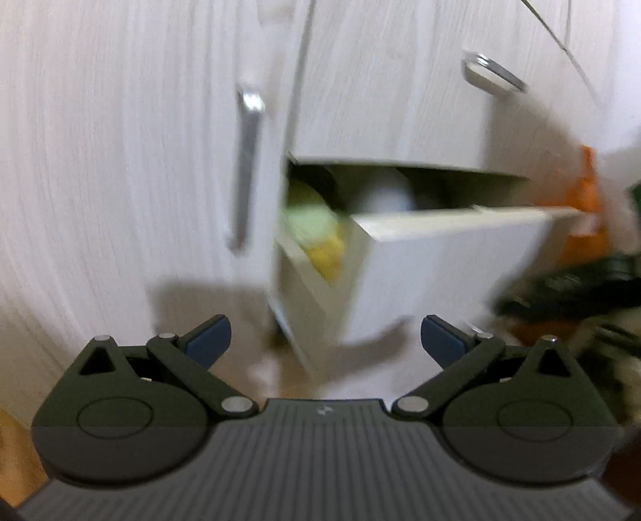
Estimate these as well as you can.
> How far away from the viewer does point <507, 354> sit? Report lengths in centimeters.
8.5 centimeters
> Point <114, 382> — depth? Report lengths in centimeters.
6.2 centimeters
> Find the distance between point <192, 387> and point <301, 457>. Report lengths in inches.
1.5 inches
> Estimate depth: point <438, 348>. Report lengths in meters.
0.123 meters
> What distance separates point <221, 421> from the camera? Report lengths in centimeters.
6.1 centimeters
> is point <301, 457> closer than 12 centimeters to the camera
yes
